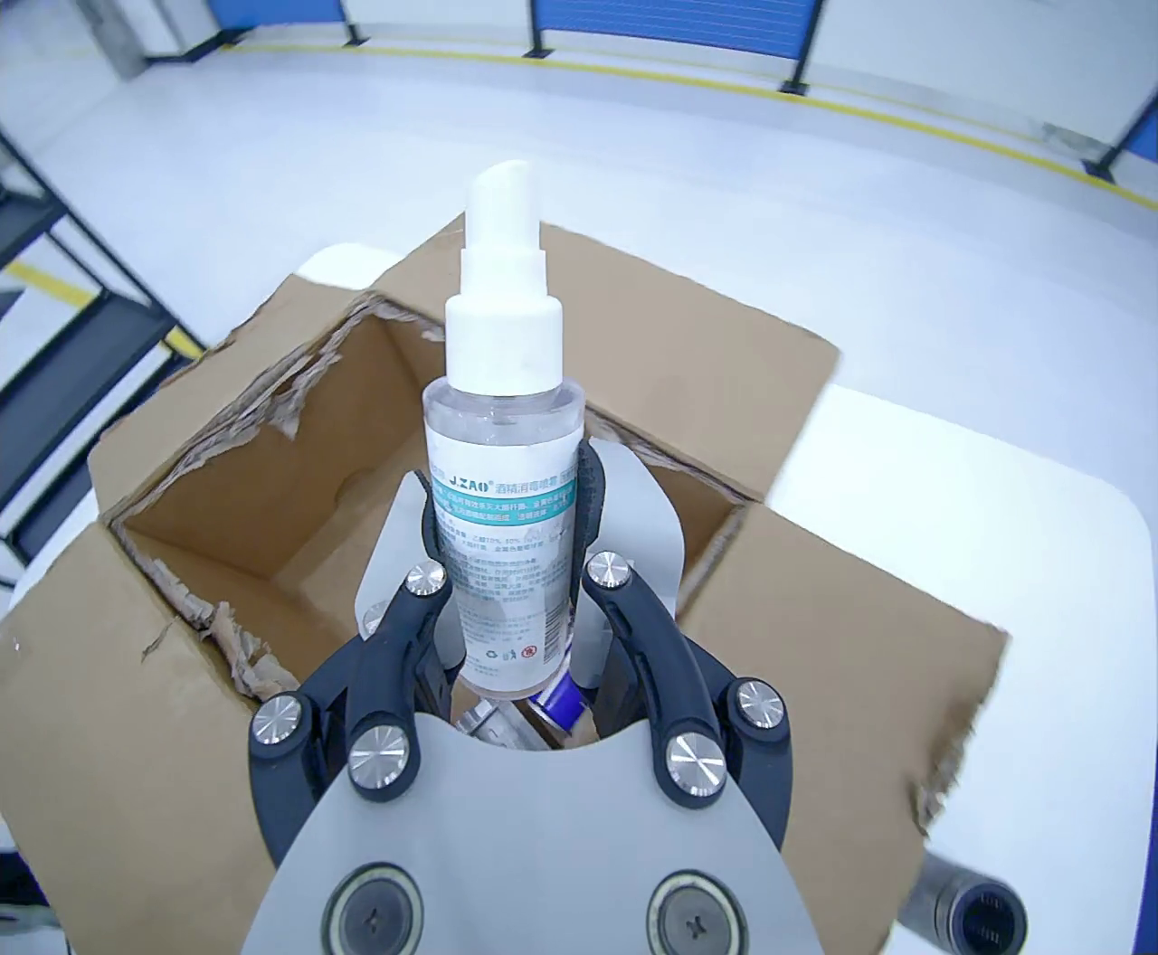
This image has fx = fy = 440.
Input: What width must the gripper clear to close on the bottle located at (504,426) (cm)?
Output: 3.6 cm
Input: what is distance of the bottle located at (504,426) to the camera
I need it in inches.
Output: 3.7 in
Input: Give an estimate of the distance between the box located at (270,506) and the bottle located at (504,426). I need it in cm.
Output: 33.9 cm
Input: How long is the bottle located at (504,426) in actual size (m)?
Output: 0.137 m
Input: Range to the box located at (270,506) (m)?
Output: 0.350 m
